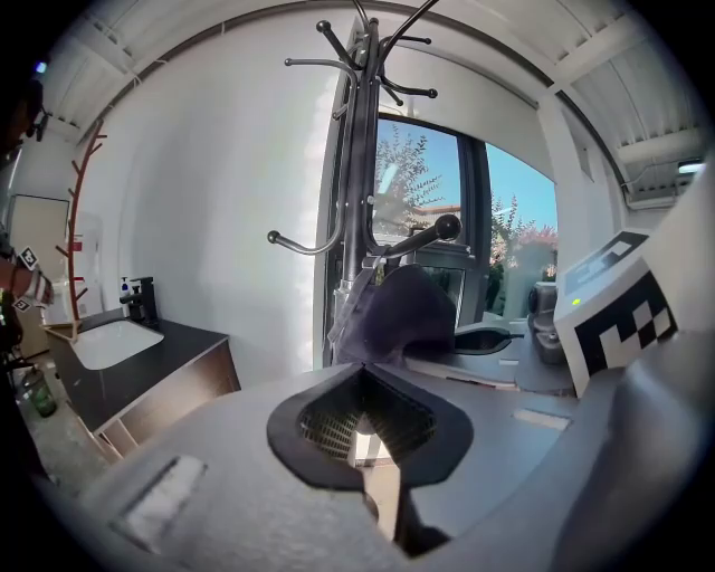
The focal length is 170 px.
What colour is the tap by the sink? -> Black
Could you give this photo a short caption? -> A fisheye view of a bright white room with a dark coat stand in front of a window and a sink off to the left.
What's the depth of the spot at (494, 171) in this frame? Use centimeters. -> about 71.0 cm
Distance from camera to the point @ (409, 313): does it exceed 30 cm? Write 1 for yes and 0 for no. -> 0
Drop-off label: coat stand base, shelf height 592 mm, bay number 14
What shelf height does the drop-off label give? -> 592 mm
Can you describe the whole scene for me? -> This is a wide fisheye view of a white-walled room with a ribbed ceiling. A dark coat stand with ball-tipped hooks rises in front of a window showing blue sky and trees, and a counter with a white sink stands on the left. Grey equipment fills the foreground, with a black and white marker pattern on the right.
